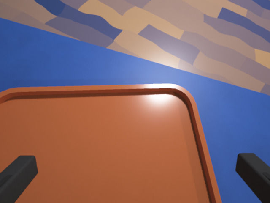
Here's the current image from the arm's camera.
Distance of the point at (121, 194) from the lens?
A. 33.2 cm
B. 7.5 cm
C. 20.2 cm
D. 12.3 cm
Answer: C
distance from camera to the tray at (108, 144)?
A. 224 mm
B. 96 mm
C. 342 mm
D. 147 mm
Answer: A
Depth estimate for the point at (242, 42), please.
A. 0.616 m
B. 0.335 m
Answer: B
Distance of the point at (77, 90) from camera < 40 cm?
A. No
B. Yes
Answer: B
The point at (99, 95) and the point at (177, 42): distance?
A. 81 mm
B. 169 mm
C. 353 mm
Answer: B
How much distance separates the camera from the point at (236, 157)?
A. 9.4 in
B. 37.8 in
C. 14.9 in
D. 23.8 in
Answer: A
